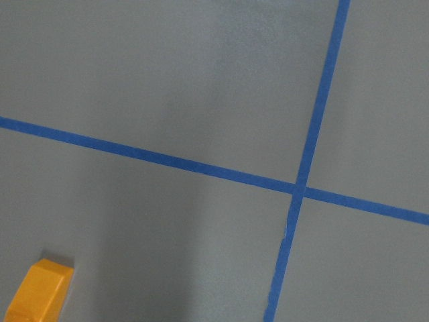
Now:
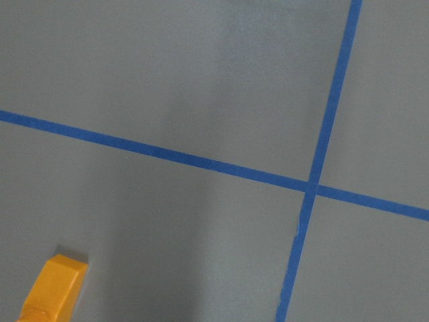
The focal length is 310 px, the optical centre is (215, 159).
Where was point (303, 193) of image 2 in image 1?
[291, 195]
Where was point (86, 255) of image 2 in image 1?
[72, 259]
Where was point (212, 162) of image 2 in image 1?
[199, 164]
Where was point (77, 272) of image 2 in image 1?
[62, 276]
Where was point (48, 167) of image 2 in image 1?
[32, 170]
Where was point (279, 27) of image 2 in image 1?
[267, 28]
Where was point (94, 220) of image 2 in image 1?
[80, 224]
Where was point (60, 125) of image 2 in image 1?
[44, 128]
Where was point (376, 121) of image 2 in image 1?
[363, 123]
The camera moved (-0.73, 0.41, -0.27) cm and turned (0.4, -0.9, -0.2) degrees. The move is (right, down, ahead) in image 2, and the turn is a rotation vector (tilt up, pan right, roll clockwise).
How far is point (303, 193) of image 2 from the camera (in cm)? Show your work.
Same point in image 1: (291, 195)
Lens distortion: small
Corrected for the turn = (291, 195) rotated by (-0.4, 0.9, 0.2) degrees = (296, 198)
Parallax in x = 296 - 303 = -7 px, too small to triangulate
Depth by eye ≈ 28.5 cm
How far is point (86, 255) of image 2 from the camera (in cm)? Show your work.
Same point in image 1: (72, 259)
Lens distortion: small
Corrected for the turn = (72, 259) rotated by (-0.4, 0.9, 0.2) degrees = (77, 260)
Parallax in x = 77 - 86 = -9 px, too small to triangulate
Depth by eye ≈ 29.2 cm
